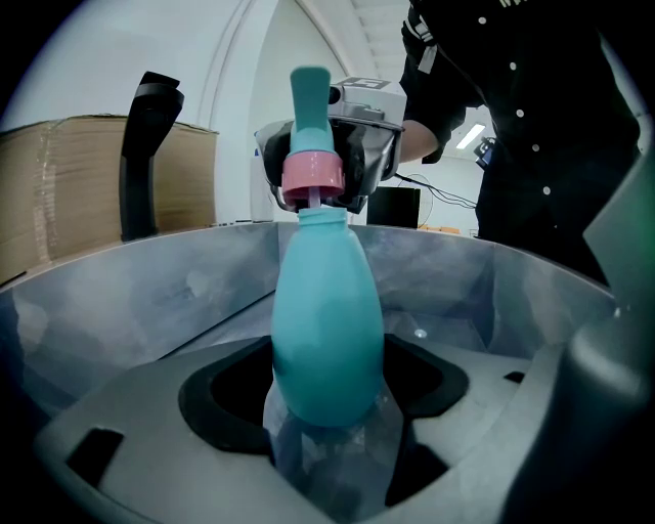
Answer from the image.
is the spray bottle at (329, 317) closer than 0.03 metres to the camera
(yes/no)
no
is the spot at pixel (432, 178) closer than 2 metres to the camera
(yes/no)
no
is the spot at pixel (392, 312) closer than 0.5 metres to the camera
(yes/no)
yes
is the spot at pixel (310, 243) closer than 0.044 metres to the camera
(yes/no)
no
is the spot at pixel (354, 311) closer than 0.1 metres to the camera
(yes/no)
yes
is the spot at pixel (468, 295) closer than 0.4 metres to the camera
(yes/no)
yes
